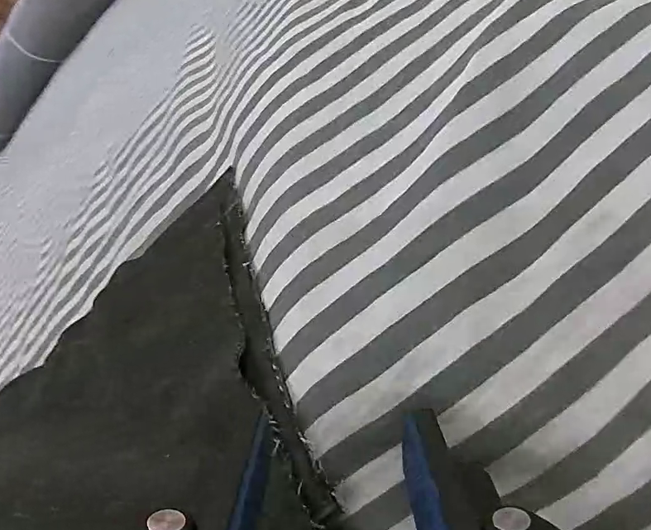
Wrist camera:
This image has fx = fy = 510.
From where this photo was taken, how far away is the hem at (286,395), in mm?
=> 141 mm
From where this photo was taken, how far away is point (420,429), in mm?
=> 103 mm
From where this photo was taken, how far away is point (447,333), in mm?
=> 121 mm
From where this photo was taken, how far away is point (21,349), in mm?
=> 320 mm
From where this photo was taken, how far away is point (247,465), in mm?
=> 92 mm
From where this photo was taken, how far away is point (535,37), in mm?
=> 145 mm
